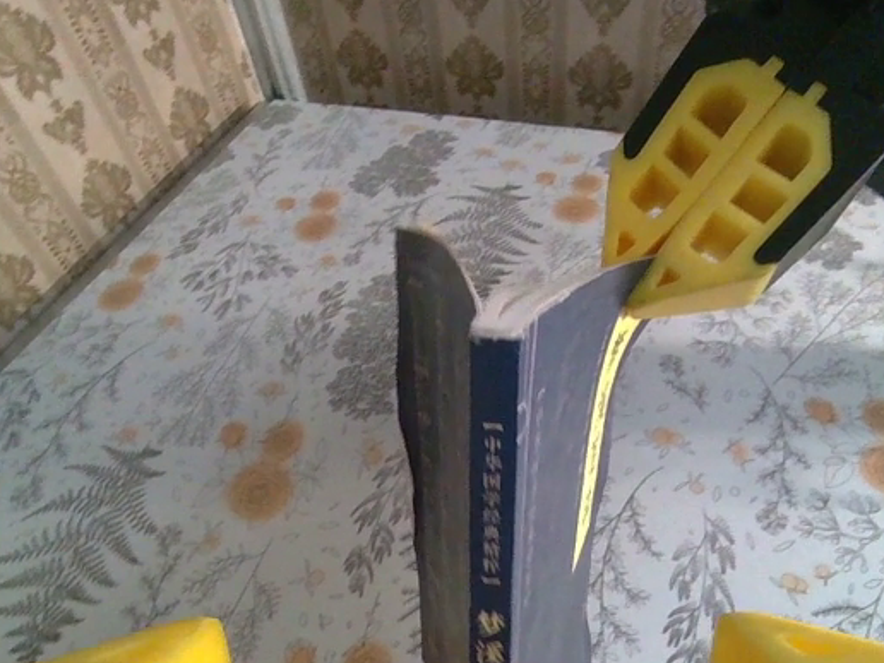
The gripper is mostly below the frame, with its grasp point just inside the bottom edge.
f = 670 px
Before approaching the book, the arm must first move 0.2 in right and 1.2 in up.
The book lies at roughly 4.1 in from the camera.
